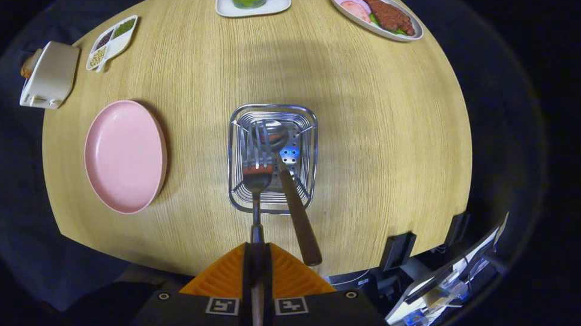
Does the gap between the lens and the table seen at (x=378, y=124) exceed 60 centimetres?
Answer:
no
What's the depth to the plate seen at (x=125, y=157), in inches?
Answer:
About 9.7 inches from the camera.
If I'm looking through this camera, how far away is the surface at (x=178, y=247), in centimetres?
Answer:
Roughly 27.4 centimetres from the viewpoint.
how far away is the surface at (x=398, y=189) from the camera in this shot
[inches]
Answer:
Its depth is about 10.9 inches.
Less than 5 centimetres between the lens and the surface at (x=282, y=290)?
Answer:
no
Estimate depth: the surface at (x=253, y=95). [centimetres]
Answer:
Roughly 25.5 centimetres from the viewpoint.
